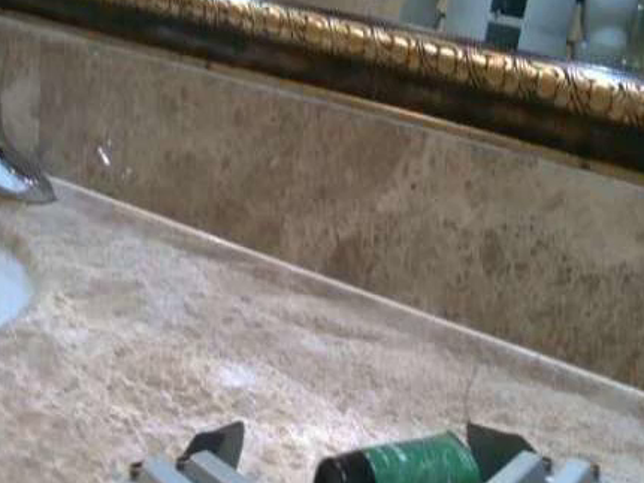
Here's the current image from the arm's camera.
- distance from pixel (298,147) to pixel (571,93) (centimetres): 23.1
- pixel (538,78) depth value (centimetres): 37.7
- farther of pixel (298,147) and pixel (584,434): pixel (298,147)
